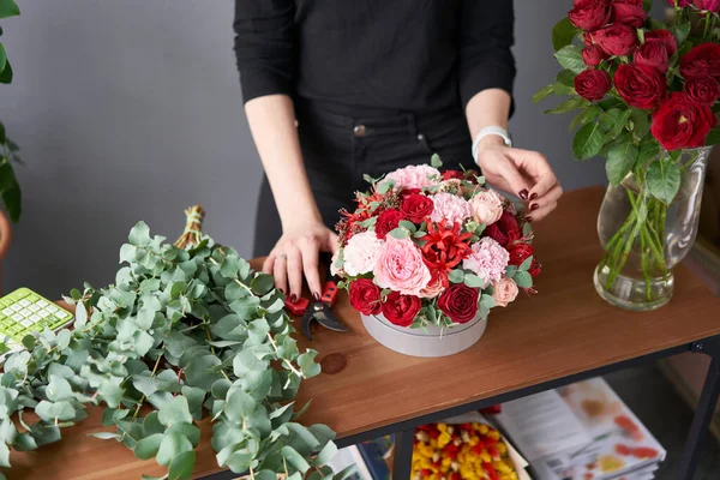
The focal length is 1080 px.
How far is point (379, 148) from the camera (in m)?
2.007
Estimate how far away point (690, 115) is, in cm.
136.7
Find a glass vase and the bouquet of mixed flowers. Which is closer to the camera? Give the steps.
Glass vase: at (648, 233), depth ≈ 157.1 cm
Bouquet of mixed flowers: at (433, 249), depth ≈ 140.3 cm
Compare the depths: 140.3 < 157.1
Answer: bouquet of mixed flowers
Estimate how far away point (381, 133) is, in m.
1.995
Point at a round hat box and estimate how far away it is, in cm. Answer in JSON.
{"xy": [425, 336], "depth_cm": 149.9}
